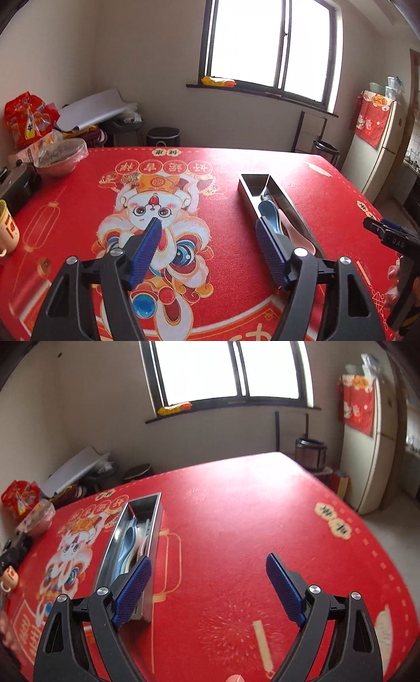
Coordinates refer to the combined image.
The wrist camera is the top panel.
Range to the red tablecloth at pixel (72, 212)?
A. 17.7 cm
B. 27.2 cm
B
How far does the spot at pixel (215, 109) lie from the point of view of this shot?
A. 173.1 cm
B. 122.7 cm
B
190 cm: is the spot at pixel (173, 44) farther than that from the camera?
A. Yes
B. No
B
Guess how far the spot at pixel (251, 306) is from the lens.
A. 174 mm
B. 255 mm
A
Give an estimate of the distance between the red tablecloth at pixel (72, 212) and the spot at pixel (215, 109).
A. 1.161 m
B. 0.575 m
A
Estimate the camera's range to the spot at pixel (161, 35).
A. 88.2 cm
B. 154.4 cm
A
